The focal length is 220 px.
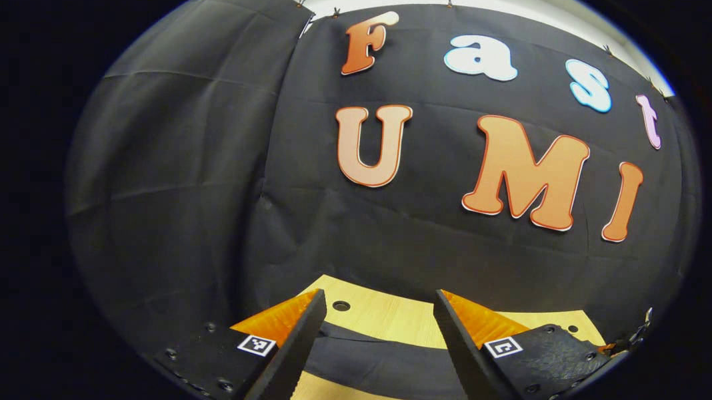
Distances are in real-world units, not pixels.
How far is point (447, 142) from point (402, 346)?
71.1 cm

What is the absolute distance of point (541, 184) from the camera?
43.5 centimetres

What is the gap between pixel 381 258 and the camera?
0.80 meters

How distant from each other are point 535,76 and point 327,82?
2.762 ft

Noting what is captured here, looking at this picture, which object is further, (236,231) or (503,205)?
(236,231)

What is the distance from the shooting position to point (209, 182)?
2.164 ft

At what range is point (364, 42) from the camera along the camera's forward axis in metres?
0.69

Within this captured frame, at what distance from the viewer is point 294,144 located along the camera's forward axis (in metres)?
0.90

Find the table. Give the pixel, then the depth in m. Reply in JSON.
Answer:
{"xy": [388, 318], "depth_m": 0.612}

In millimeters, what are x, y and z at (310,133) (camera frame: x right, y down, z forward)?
(-206, -330, 882)

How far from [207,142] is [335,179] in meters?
0.56

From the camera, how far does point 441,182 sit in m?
0.62

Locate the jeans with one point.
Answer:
(382,365)

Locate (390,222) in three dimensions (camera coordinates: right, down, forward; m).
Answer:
(0.123, 0.094, 0.760)

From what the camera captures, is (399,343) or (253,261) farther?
(253,261)

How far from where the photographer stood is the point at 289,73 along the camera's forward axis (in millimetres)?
815

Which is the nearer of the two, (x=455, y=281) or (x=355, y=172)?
(x=455, y=281)

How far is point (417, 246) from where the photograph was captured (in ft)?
2.31

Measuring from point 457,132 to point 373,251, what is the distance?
0.58 metres
